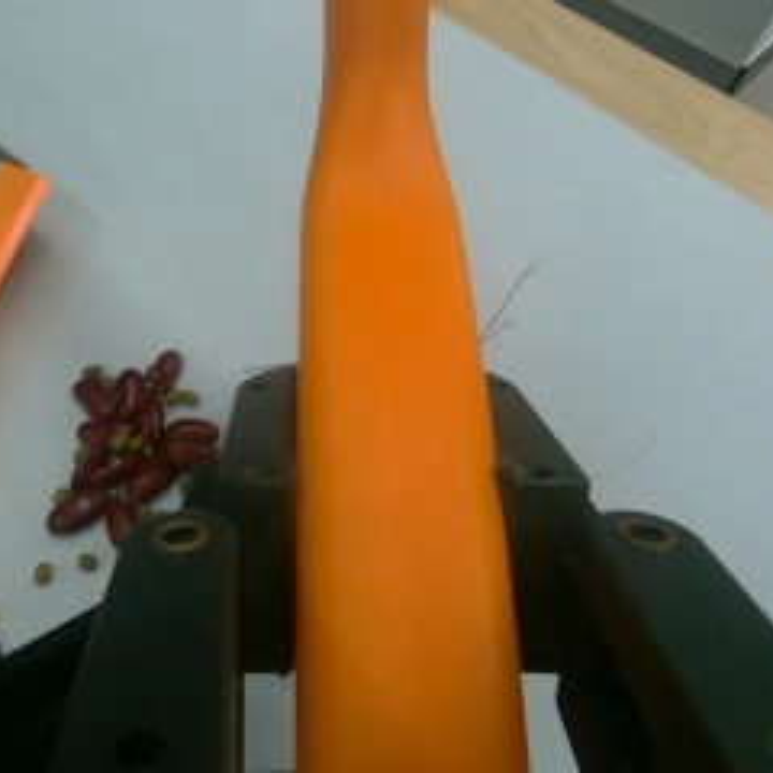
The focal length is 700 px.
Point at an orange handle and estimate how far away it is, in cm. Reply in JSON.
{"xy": [407, 636], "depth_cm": 7.0}
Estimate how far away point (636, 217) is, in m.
0.263
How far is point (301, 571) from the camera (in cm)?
7.7
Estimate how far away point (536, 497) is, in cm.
7.8
